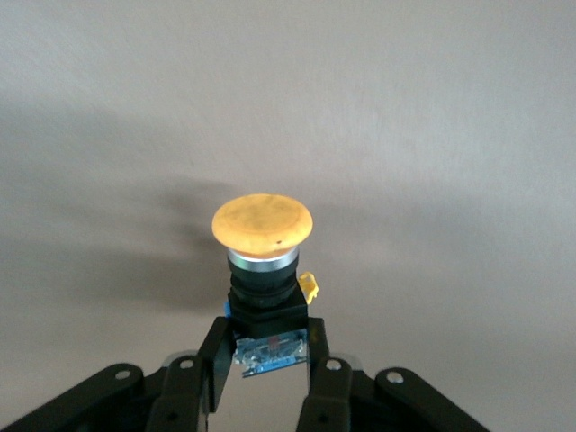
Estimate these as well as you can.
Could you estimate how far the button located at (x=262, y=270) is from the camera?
0.128 m

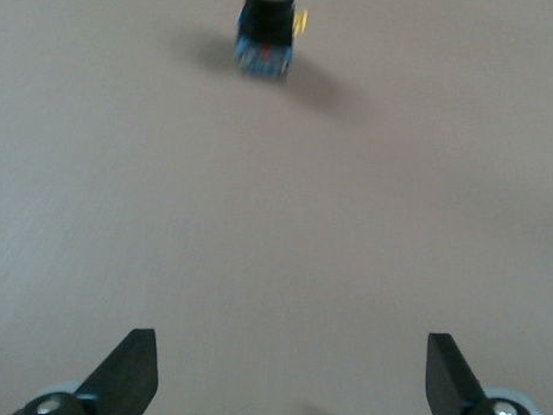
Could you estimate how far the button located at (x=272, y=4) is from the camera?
0.255 m

